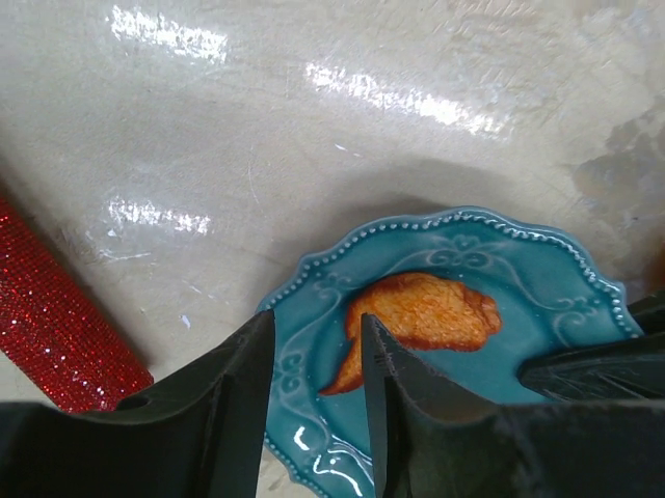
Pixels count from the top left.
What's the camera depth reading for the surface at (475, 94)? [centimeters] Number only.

20.4

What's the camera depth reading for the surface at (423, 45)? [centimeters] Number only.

19.3

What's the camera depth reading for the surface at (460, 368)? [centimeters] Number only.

22.4

